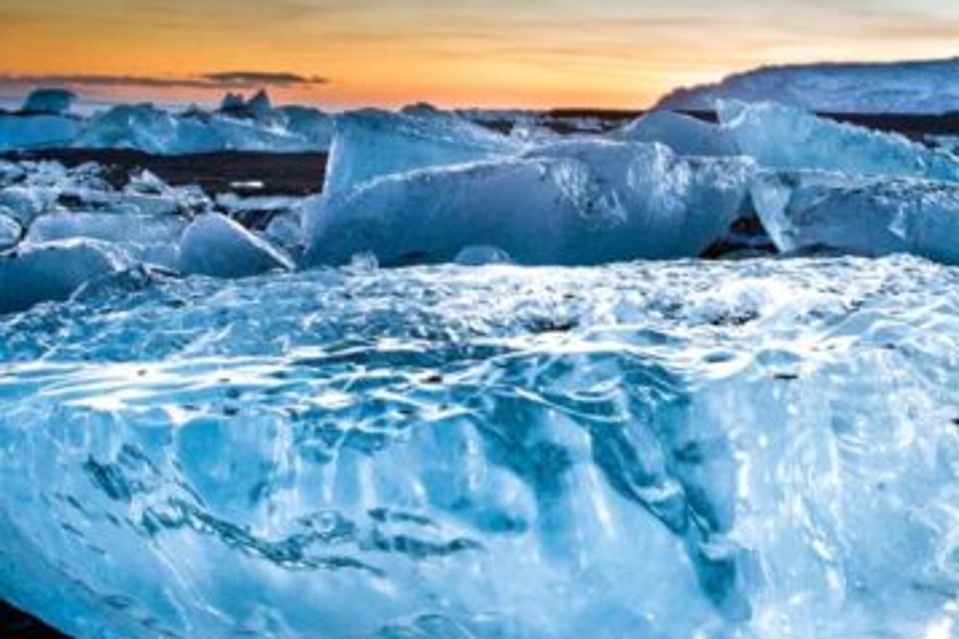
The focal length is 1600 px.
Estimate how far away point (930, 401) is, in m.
2.40
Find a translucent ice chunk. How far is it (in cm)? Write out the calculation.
Pixel: (538, 210)
Opposite edges: (312, 226), (742, 194)
Span in pixels = sqrt((742 - 312)^2 + (226 - 194)^2) = 431 px
Real span ≈ 112.6 cm
Distance = focal length * real span / span in pixels = 1600 * 112.6 / 431 = 418.0 cm
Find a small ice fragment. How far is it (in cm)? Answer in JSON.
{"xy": [911, 221], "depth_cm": 390.8}
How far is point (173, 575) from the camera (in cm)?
242.8
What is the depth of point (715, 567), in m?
2.33
